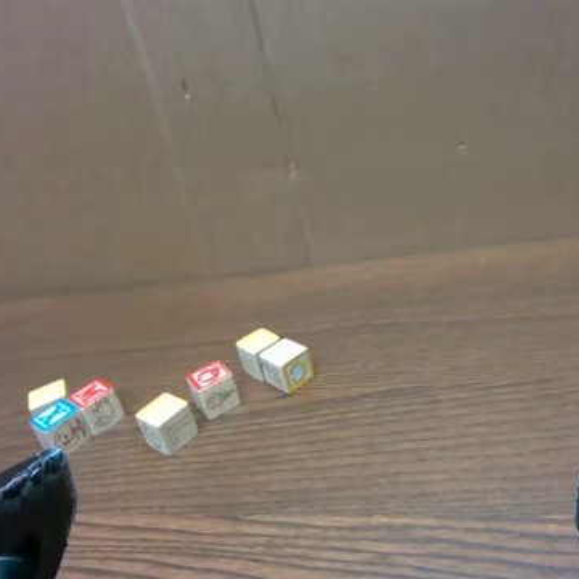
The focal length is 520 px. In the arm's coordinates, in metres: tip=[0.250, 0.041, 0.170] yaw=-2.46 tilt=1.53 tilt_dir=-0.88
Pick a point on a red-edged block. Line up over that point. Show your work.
Red-edged block: pixel (95, 399)
Where the gripper would land: below the image
Offset right in the image ≈ -0.223 m
Offset up in the image ≈ 0.268 m
Image right, in the arm's axes = (cos(yaw), sin(yaw)) = (cos(-2.46), sin(-2.46)) = (-0.777, -0.630)
Image up, in the arm's axes = (-sin(yaw), cos(yaw)) = (0.630, -0.777)
Move = offset right · image right + offset up · image up = -0.223 · (-0.777, -0.630) + 0.268 · (0.630, -0.777) = (0.342, -0.068) m
New position = tip + move = (0.250, 0.041) + (0.342, -0.068) = (0.592, -0.027) m
Length of the move = √(0.342² + (-0.068)²) = 0.349 m
Lined up already (within 0.02 m)? 0.349 ≥ 0.02, so no
